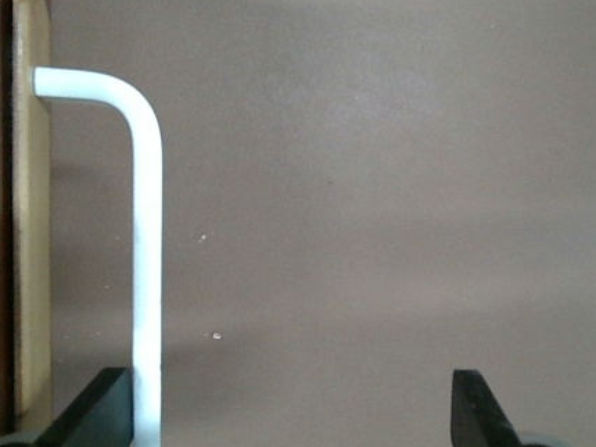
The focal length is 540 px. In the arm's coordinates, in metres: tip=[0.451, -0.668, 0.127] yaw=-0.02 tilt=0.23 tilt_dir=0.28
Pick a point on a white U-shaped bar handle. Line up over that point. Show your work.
White U-shaped bar handle: at (54, 82)
Spot straight below the gripper: (256, 310)
Offset right in the picture ≈ -0.063 m
Offset up in the picture ≈ 0.095 m
Picture right, in the arm's axes = (cos(yaw), sin(yaw)) = (cos(-0.02), sin(-0.02)) = (1.000, -0.020)
Picture up, in the arm's axes = (-sin(yaw), cos(yaw)) = (0.020, 1.000)
Move = offset right · picture right + offset up · picture up = -0.063 · (1.000, -0.020) + 0.095 · (0.020, 1.000) = (-0.061, 0.096) m
Target = tip + move = (0.451, -0.668) + (-0.061, 0.096) = (0.390, -0.572) m
Length of the move = √((-0.061)² + 0.096²) = 0.114 m
Already lined up (within 0.02 m)? 0.114 ≥ 0.02, so no
